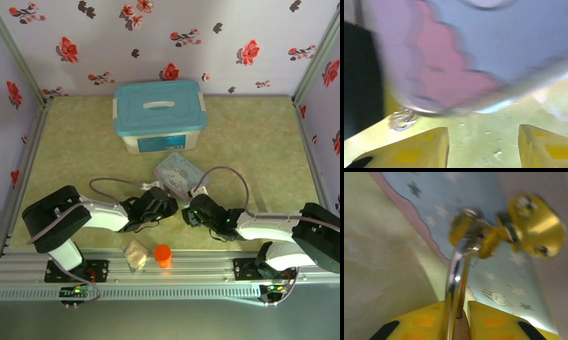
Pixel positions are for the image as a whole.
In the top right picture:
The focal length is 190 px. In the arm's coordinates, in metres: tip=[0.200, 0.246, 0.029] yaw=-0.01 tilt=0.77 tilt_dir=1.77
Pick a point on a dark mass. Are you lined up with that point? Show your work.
Dark mass: at (345, 76)
Spot straight below the gripper: (490, 133)
Error right in the picture ≈ -0.044 m
Error up in the picture ≈ 0.024 m
Picture right, in the arm's axes = (cos(yaw), sin(yaw)) = (cos(-0.01), sin(-0.01)) = (1.000, -0.010)
Picture up, in the arm's axes = (-sin(yaw), cos(yaw)) = (0.010, 1.000)
Move = error right · picture right + error up · picture up = -0.044 · (1.000, -0.010) + 0.024 · (0.010, 1.000) = (-0.044, 0.024) m
Target = tip + move = (0.200, 0.246) + (-0.044, 0.024) = (0.156, 0.270) m
Distance to move = √((-0.044)² + 0.024²) = 0.050 m
Lined up (within 0.02 m)? 0.050 ≥ 0.02, so no
